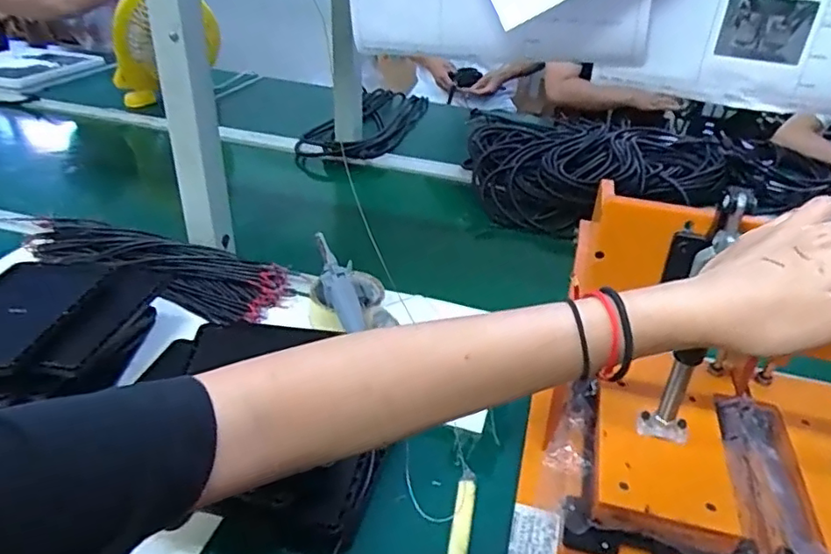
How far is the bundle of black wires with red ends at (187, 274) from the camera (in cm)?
75.8
